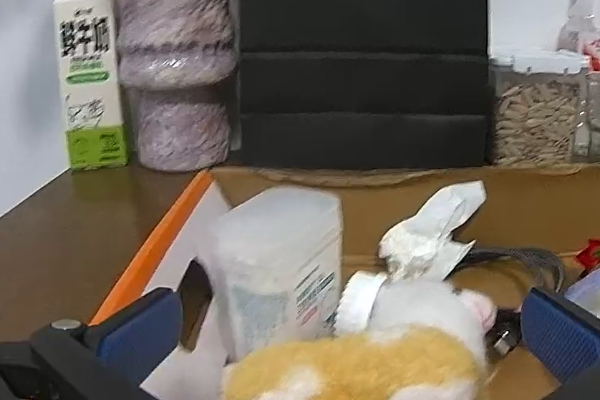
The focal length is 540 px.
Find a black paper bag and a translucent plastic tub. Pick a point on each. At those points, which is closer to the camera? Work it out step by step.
Black paper bag: pixel (364, 11), depth ≈ 51.9 cm
Translucent plastic tub: pixel (282, 261), depth ≈ 22.6 cm
Compare the depths: 22.6 < 51.9
Closer to the camera: translucent plastic tub
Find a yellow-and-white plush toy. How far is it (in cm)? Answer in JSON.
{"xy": [357, 379], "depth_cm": 17.5}
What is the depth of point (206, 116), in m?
0.56
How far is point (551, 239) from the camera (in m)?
0.36
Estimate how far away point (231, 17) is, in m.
0.57
